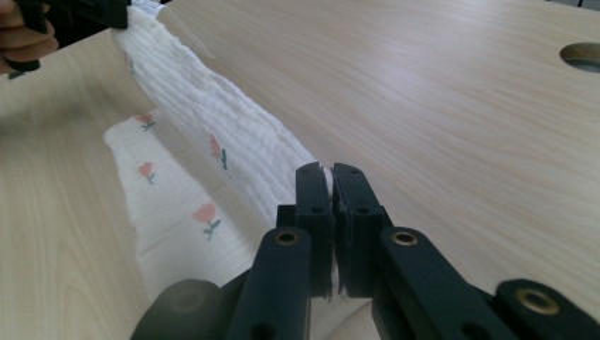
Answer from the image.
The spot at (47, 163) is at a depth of 0.30m.
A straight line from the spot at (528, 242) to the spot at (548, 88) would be 0.15m long.
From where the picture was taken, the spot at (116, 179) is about 0.27m away.
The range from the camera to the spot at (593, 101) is 0.24m.
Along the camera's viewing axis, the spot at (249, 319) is 0.05m out.
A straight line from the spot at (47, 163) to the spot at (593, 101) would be 0.48m long.
